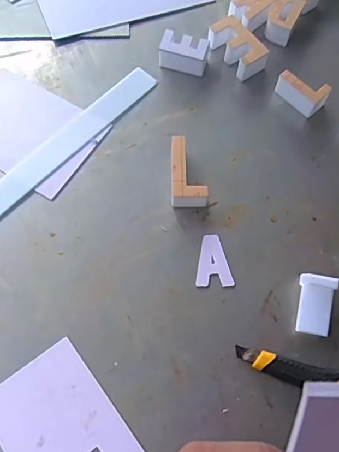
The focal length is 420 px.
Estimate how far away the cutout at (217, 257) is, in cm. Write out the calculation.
Opposite edges: (207, 234), (207, 287)
Actual span ≈ 8.0 cm
Apparent span = 287 − 234 = 53 px
Distance from the camera = focal length × actual span ÷ apparent span = 420 × 8.0 ÷ 53 = 63.4 cm
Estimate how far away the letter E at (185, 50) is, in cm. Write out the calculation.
Opposite edges: (159, 46), (207, 59)
Actual span ≈ 9.1 cm
Apparent span = √((207 − 159)² + (59 − 46)²) = 50 px
Distance from the camera = focal length × actual span ÷ apparent span = 420 × 9.1 ÷ 50 = 76.4 cm
